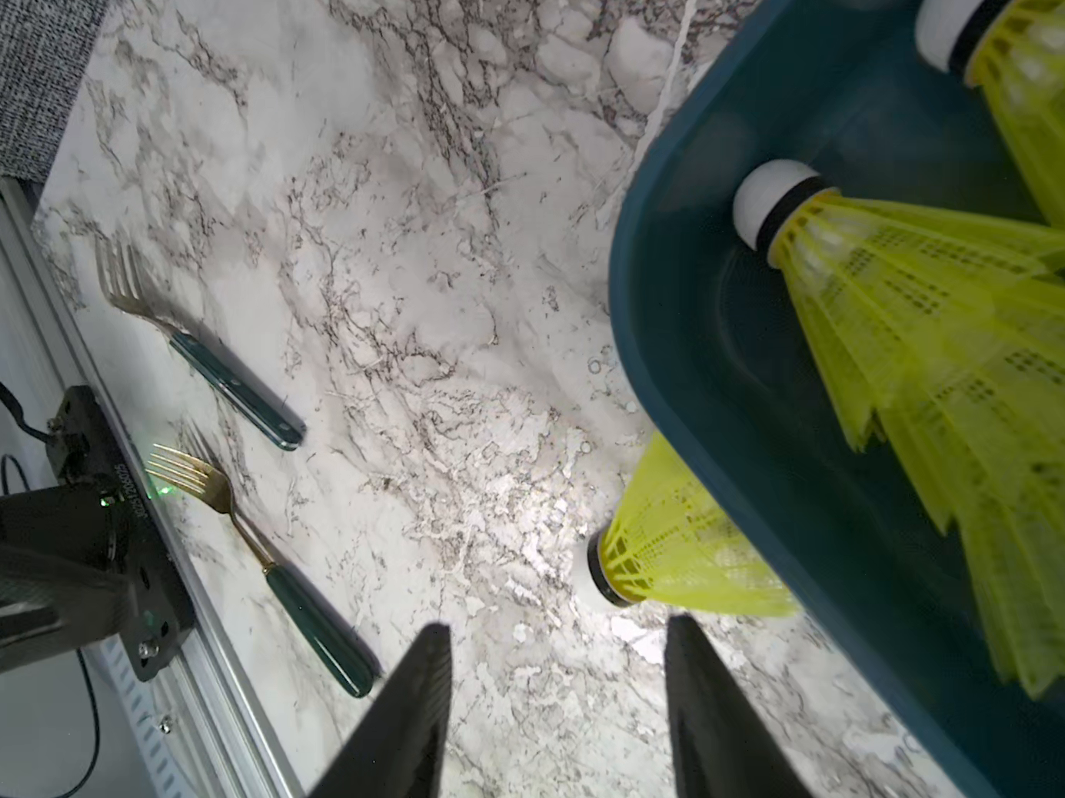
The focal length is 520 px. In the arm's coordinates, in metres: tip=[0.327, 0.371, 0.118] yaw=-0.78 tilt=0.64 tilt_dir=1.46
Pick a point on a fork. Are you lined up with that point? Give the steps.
Fork: at (119, 272)
Where the gripper would land, going straight down: (650, 550)
Offset right in the picture: about -0.391 m
Offset up in the picture: about 0.114 m
Picture right, in the arm's axes = (cos(yaw), sin(yaw)) = (cos(-0.78), sin(-0.78)) = (0.711, -0.703)
Picture up, in the arm's axes = (-sin(yaw), cos(yaw)) = (0.703, 0.711)
Move = offset right * picture right + offset up * picture up = -0.391 * (0.711, -0.703) + 0.114 * (0.703, 0.711) = (-0.198, 0.356) m
Target = tip + move = (0.327, 0.371) + (-0.198, 0.356) = (0.129, 0.727) m
Distance to move = sqrt((-0.198)^2 + 0.356^2) = 0.407 m
Lined up (within 0.02 m)? 0.407 >= 0.02, so no
